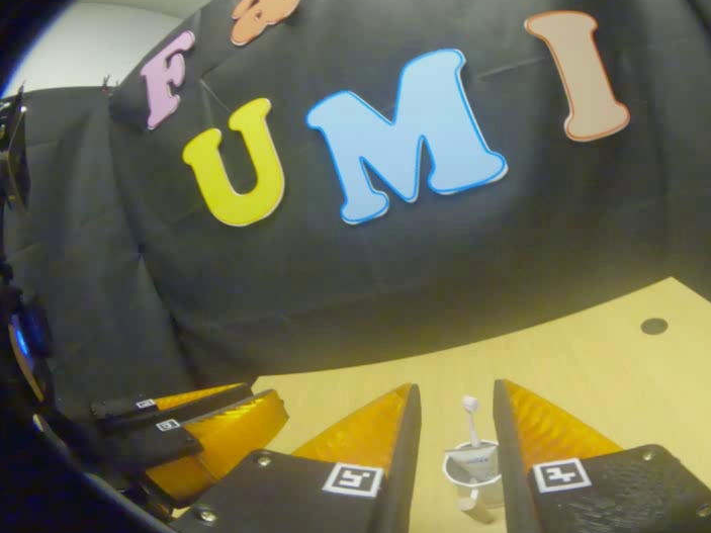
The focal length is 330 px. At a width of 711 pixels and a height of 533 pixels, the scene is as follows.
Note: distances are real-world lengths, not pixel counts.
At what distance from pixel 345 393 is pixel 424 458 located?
0.30 m

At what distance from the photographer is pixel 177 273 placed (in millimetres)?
863

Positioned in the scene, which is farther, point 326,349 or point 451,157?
point 326,349

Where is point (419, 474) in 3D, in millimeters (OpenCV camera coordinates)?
(66, 369, 404)

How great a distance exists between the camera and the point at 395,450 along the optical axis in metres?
0.09

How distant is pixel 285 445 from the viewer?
580 mm

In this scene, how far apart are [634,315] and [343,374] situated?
70.6cm

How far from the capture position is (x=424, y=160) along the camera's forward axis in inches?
22.48

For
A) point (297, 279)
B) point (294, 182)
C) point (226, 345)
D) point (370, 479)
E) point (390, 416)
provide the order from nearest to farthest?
1. point (370, 479)
2. point (390, 416)
3. point (294, 182)
4. point (297, 279)
5. point (226, 345)

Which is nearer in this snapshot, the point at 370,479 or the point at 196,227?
the point at 370,479

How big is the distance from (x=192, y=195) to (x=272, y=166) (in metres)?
0.27

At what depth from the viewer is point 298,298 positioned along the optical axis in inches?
30.58

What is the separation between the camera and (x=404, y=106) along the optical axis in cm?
54.4

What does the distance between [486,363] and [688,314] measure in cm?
44.6

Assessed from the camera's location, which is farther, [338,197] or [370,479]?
[338,197]

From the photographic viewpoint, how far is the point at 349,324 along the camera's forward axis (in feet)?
2.51

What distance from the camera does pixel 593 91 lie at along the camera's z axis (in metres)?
0.42

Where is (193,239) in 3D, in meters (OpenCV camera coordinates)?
(-0.451, -0.072, 0.810)

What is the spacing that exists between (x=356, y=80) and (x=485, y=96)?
0.26 m

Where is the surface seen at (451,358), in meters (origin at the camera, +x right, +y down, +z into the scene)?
(0.203, 0.237, 0.677)

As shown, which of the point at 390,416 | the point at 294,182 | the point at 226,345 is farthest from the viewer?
the point at 226,345

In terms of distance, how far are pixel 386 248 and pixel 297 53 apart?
0.54 m

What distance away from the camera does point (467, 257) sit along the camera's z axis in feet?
2.04
